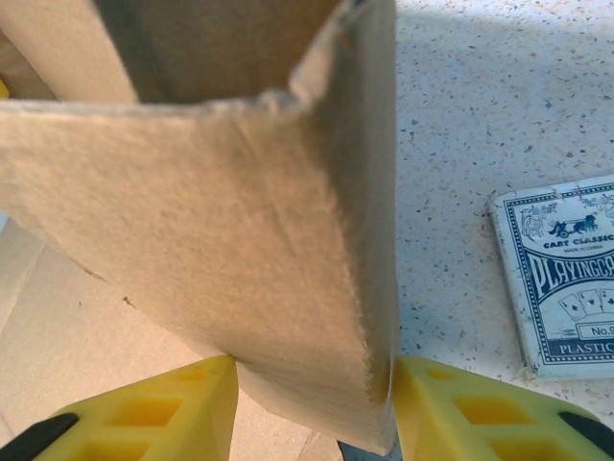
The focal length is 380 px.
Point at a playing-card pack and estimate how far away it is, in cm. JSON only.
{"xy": [556, 279], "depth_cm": 16.9}
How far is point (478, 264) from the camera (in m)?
0.202
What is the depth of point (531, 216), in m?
0.183
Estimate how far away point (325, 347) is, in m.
0.076
